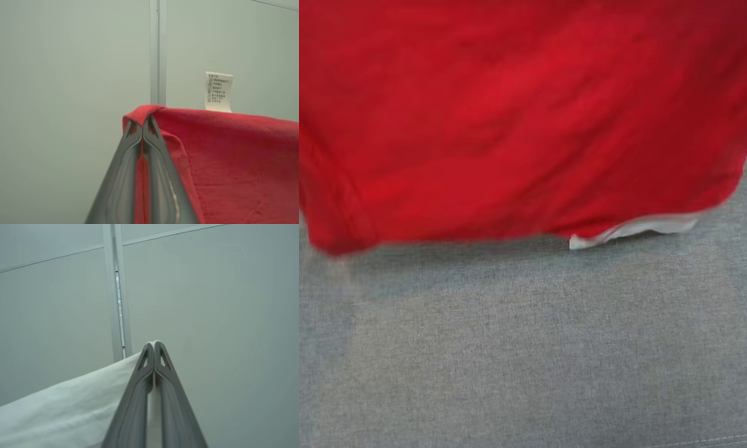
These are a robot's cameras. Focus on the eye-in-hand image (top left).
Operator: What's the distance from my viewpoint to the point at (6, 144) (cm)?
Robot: 47.4 cm.
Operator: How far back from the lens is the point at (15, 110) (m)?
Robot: 0.471 m.
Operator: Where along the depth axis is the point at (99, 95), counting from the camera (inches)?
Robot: 21.7 in.
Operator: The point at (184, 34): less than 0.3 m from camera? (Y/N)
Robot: N.
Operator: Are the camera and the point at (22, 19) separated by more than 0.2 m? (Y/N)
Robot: Y.
